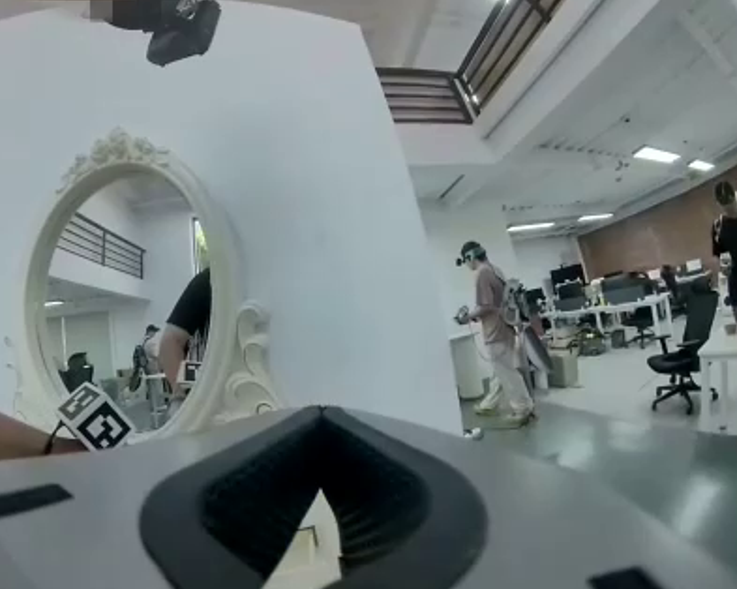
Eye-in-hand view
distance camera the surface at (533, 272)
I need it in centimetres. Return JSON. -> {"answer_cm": 480.8}
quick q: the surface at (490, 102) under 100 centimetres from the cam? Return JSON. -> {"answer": false}
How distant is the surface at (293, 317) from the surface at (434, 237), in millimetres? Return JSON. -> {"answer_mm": 3413}
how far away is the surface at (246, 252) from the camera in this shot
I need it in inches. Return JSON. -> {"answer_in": 19.7}
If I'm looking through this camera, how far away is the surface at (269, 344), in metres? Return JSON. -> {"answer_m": 0.491}
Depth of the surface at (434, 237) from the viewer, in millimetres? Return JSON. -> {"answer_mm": 3677}
